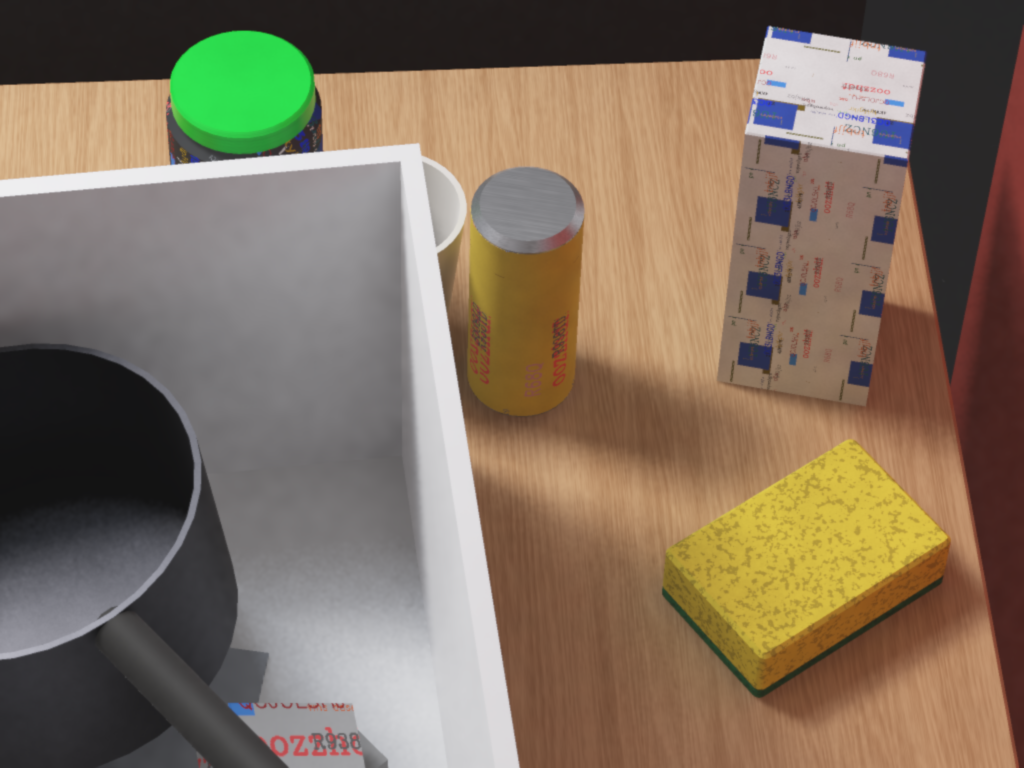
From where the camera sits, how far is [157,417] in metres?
1.535

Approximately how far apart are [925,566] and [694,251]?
236 millimetres

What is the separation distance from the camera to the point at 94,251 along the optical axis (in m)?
1.524

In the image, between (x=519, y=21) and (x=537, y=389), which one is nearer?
(x=537, y=389)

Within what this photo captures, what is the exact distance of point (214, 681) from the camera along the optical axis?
159.2cm

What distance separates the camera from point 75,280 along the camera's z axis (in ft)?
5.046

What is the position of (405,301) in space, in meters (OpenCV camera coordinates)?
(-0.048, -0.037, 1.555)

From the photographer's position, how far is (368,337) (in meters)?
1.599

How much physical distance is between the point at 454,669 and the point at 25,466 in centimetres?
24.8

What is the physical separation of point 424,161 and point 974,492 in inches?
20.89

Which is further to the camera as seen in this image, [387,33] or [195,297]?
[387,33]

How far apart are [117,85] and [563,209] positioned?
330 millimetres

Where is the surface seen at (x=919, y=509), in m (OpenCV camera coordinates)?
(0.192, 0.059, 1.623)

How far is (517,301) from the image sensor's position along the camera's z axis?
63.76 inches

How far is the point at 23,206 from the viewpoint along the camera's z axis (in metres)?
1.494

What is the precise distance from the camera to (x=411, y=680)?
159.8 cm
